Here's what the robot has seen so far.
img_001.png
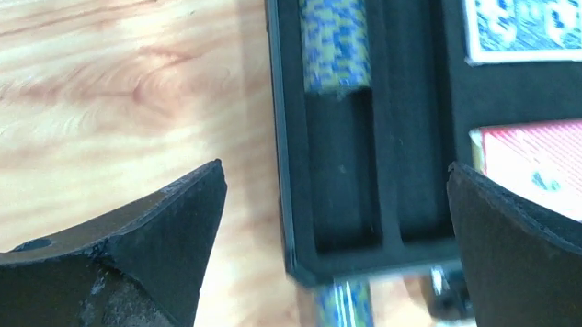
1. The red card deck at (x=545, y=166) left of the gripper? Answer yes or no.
no
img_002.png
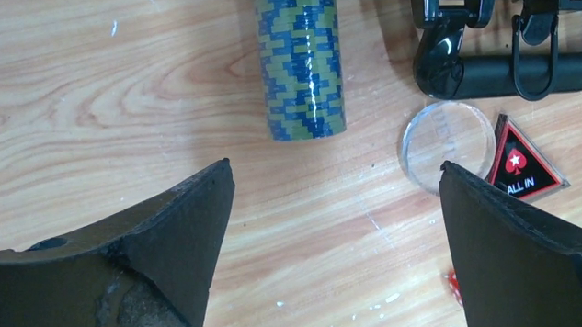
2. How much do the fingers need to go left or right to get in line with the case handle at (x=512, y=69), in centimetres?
right 9.6
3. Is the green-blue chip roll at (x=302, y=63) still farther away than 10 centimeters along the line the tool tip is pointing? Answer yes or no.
no
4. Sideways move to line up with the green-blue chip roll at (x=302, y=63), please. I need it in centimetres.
left 1.6
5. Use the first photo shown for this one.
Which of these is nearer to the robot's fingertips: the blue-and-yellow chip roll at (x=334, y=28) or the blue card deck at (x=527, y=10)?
blue-and-yellow chip roll
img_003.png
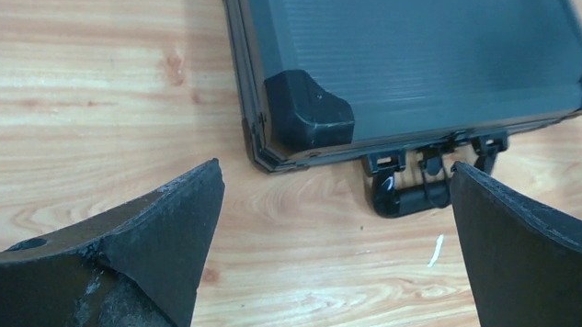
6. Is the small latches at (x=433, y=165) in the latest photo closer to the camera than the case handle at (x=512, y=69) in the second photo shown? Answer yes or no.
no
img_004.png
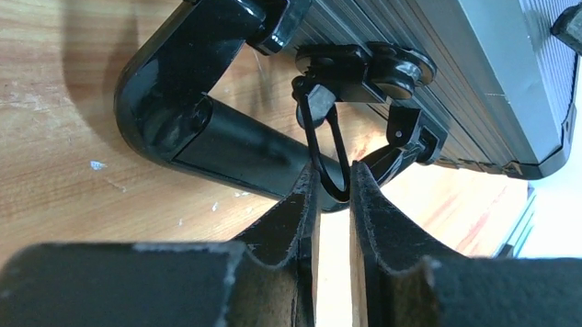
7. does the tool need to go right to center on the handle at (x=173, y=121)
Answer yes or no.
no
